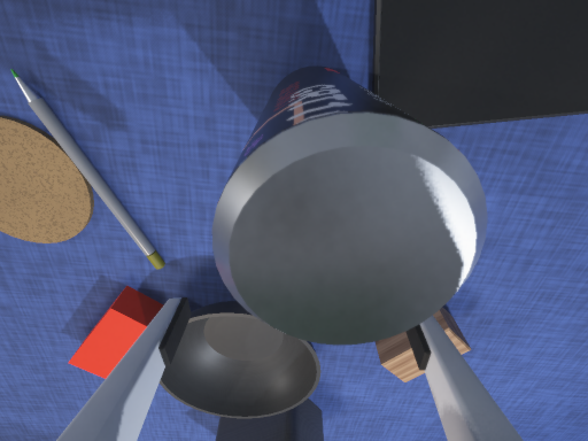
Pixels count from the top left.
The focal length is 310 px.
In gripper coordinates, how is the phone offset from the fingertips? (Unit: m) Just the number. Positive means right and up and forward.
[+0.090, +0.086, +0.084]

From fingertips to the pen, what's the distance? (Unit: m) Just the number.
0.151

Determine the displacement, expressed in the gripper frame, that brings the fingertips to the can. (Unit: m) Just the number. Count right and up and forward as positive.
[+0.010, +0.068, -0.044]

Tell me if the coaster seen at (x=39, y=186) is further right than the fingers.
no

